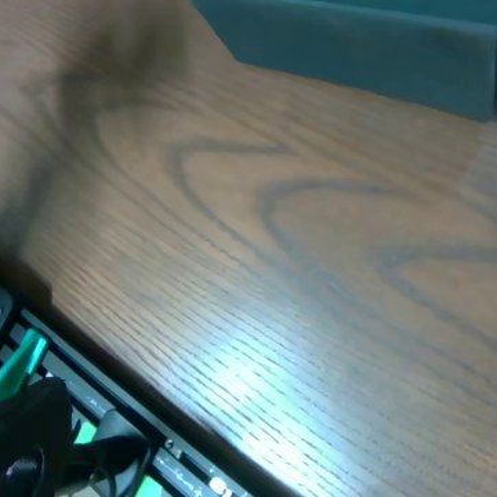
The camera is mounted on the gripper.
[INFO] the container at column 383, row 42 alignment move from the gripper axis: 2 in right / 3 in up
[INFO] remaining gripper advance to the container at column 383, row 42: 8 in
